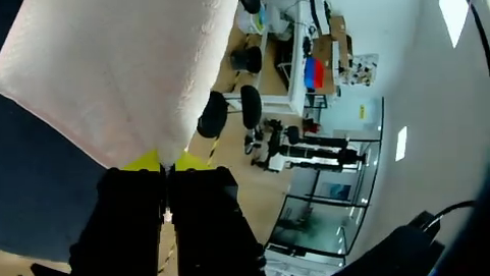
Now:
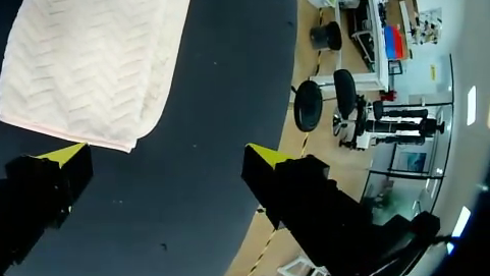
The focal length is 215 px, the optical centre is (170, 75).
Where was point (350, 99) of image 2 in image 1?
[256, 115]
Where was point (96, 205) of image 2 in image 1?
out of view
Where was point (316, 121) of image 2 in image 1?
[218, 130]
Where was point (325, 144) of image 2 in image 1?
[235, 160]
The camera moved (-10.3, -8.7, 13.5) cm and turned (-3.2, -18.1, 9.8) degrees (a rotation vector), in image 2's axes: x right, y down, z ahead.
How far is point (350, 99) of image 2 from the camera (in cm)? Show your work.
Match in image 1: (256, 115)
Lens distortion: too large to triangulate
Depth ≈ 89.5 cm
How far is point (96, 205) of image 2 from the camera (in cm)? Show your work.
Match in image 1: out of view, so can't triangulate
Depth ≈ 24.5 cm
